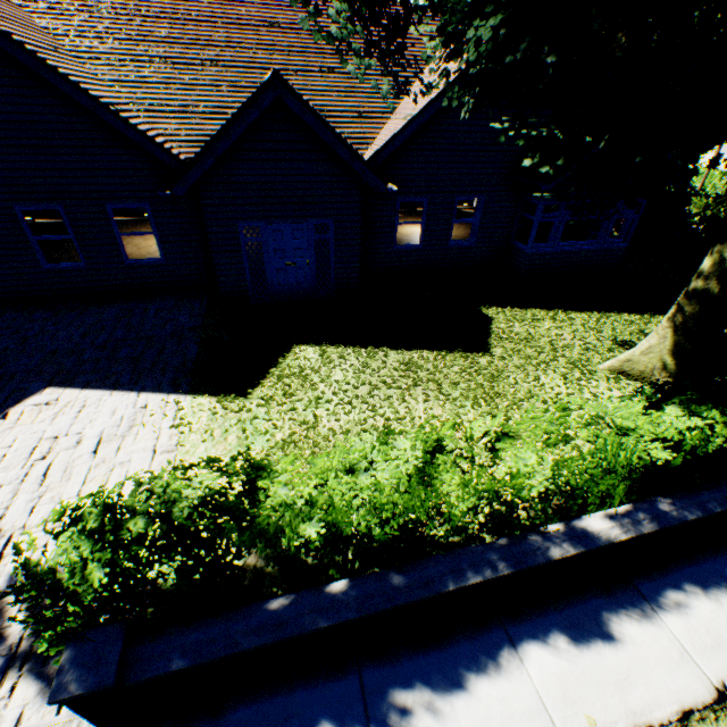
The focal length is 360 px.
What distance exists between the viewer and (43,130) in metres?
8.38

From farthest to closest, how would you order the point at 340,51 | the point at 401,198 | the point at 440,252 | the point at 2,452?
the point at 440,252 > the point at 401,198 > the point at 2,452 > the point at 340,51

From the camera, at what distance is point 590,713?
3.44 metres

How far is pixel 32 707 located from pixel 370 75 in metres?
15.0

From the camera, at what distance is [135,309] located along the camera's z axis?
10156mm

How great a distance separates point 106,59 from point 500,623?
14.9m

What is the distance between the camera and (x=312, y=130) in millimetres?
8750

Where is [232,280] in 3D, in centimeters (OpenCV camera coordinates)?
(-369, -235, 1023)

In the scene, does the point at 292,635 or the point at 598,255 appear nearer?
the point at 292,635

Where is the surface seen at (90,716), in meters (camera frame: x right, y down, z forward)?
(-2.35, 3.03, 3.13)

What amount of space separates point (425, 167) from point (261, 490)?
10.6m

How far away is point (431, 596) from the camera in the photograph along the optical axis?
3.66m

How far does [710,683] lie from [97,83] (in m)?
15.2

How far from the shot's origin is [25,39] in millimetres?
7582

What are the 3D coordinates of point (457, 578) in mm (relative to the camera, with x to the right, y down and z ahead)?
(962, 2210, 3732)

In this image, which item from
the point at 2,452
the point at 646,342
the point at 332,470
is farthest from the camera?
the point at 646,342

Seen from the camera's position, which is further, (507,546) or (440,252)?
(440,252)

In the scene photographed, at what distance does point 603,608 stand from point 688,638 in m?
0.83

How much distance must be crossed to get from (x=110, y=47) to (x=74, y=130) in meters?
3.37

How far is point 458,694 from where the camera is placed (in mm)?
3527

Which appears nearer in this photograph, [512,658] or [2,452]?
[512,658]

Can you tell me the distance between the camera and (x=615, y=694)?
3561 millimetres

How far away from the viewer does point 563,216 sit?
1185 centimetres
